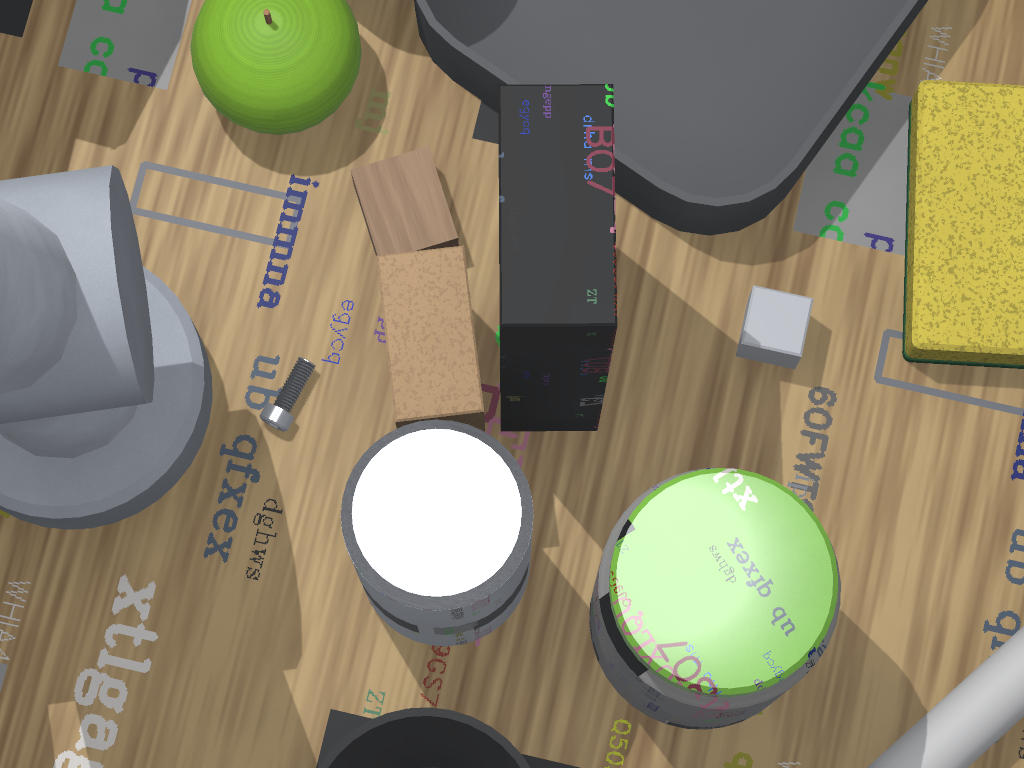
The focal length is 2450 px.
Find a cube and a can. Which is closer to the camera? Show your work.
Cube: at (774, 327), depth: about 95.1 cm
Can: at (439, 531), depth: about 83.5 cm
Compare the depths: 83.5 < 95.1
Closer: can
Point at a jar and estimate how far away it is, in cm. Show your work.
Pixel: (713, 597)
Edges: (634, 501), (785, 690)
Size in pixels = sqrt((785 - 634)^2 + (690 - 501)^2) = 242 px
Real size: about 8.4 cm
Distance from the camera = focal length * real size / size in pixels = 2450 * 8.4 / 242 = 85.0 cm
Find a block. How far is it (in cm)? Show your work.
Pixel: (404, 204)
Edges: (365, 219), (444, 195)
Size in pixels = sqrt((444 - 365)^2 + (219 - 195)^2) = 83 px
Real size: about 3.3 cm
Distance from the camera = focal length * real size / size in pixels = 2450 * 3.3 / 83 = 97.4 cm
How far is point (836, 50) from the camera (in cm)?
99.8
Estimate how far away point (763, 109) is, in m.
0.992
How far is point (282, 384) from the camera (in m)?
0.970
